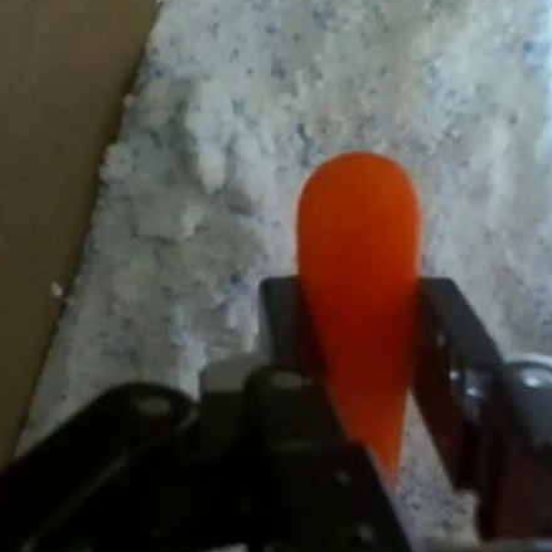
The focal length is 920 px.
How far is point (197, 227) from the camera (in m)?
0.178
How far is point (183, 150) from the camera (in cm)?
17.6
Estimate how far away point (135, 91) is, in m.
0.179
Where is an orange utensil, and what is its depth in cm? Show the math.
Location: (359, 212)
Edges: (305, 314), (415, 318)
Apparent size = √((415 − 305)² + (318 − 314)²) = 110 px
True size ≈ 1.9 cm
Depth = focal length × true size / apparent size = 920 × 1.9 / 110 = 15.9 cm
